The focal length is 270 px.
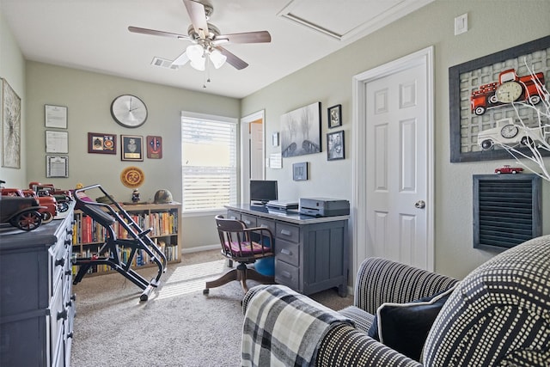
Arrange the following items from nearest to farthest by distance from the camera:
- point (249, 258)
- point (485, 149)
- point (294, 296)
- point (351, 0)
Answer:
1. point (294, 296)
2. point (485, 149)
3. point (351, 0)
4. point (249, 258)

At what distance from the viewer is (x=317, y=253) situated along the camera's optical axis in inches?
97.3

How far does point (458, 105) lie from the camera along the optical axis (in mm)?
1919

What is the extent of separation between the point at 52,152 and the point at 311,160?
3.18 metres

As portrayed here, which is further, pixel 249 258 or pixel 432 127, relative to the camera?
pixel 249 258

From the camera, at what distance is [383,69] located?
95.5 inches

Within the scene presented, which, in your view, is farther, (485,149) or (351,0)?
(351,0)

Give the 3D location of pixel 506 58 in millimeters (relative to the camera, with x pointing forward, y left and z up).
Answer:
(1692, -1468, 795)

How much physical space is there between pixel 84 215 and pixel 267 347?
10.5 ft

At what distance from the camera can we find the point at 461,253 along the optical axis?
192 cm

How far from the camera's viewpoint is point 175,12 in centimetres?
225

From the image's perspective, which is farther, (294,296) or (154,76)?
(154,76)

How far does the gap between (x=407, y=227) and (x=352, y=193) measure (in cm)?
61

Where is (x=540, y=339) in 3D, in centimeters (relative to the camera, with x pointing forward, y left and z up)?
(46, -46, -27)

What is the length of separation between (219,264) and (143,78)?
2798 millimetres

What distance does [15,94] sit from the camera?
2.66m

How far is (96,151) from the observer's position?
3551 millimetres

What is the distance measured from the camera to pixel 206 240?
4387 millimetres

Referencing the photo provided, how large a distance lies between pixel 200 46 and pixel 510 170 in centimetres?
242

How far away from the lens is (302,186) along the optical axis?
11.1 ft

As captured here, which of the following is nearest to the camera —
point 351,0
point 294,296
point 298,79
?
point 294,296

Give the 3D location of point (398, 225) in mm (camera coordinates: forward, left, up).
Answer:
(2412, -1114, -380)

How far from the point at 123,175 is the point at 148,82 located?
4.58 ft
